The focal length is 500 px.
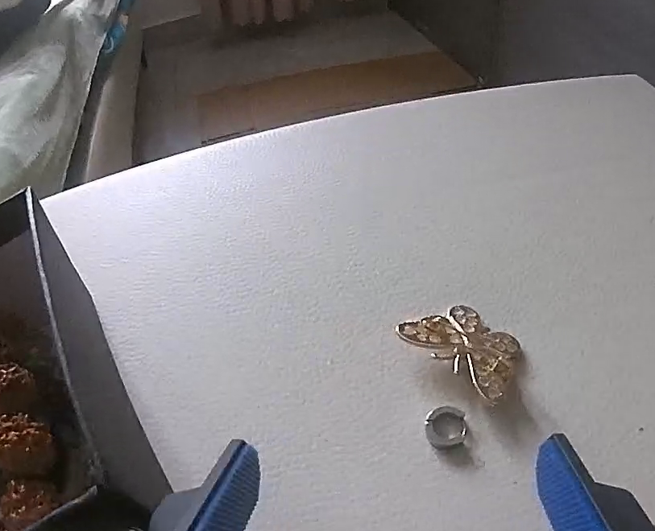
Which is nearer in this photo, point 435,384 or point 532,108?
point 435,384

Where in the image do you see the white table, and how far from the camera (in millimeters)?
(480, 212), 201 millimeters

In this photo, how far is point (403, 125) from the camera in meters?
0.251

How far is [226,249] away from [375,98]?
104.1 cm

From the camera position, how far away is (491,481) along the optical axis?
126 mm

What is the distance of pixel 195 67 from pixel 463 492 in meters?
1.494

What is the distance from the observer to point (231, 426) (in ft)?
0.483

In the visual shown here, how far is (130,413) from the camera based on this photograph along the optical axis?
0.142 meters

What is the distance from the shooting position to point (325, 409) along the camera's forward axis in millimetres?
148

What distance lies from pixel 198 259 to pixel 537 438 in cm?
14.3

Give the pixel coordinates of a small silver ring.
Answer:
[444, 427]

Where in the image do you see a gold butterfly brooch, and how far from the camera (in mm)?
(464, 351), 152 mm

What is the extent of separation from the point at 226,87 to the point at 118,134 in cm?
54.3

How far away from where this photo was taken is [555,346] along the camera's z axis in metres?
0.154

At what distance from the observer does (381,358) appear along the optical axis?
0.522ft

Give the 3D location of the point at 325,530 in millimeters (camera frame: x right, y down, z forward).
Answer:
(-2, 72, 122)

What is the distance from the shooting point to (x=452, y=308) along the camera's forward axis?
16.7 centimetres

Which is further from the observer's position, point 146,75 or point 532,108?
point 146,75

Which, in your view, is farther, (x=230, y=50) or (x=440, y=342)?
(x=230, y=50)

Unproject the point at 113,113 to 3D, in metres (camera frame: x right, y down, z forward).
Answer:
(-0.378, -0.267, 0.780)
